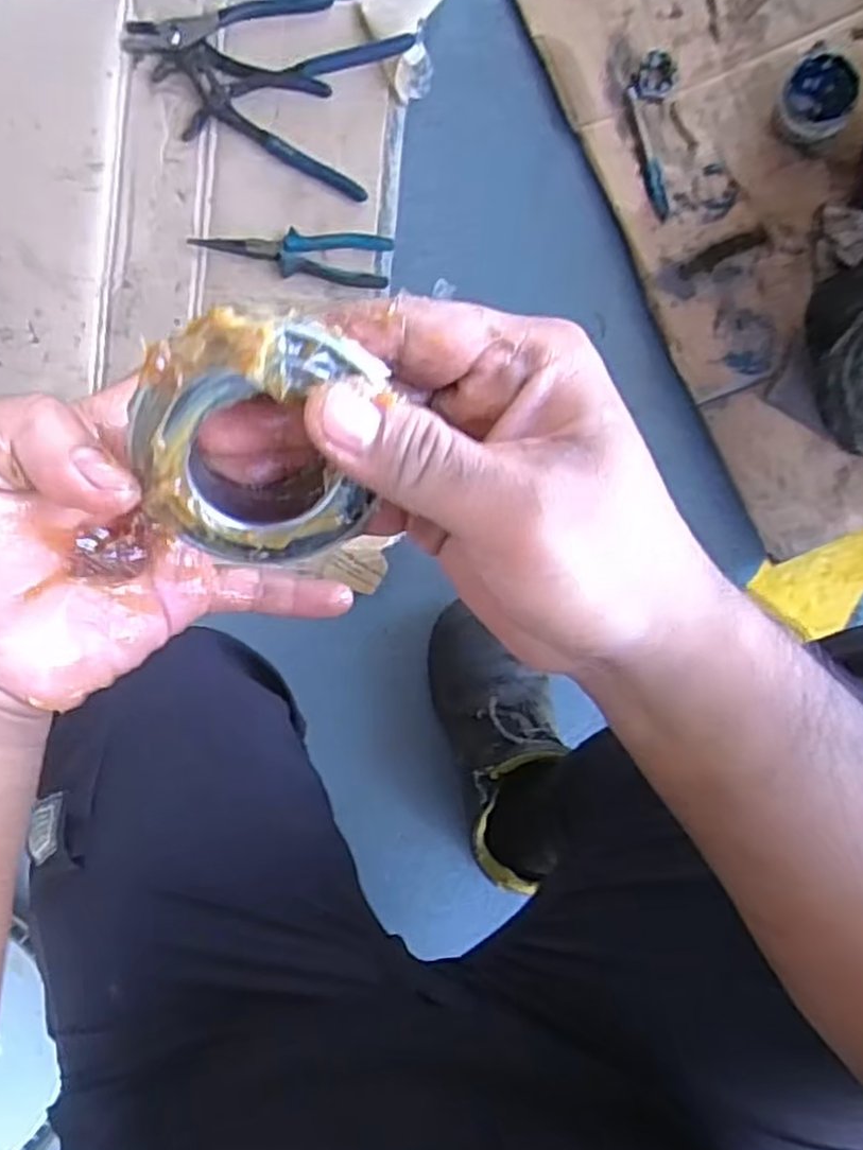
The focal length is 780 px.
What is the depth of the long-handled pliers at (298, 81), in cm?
75.9
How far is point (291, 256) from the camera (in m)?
0.756
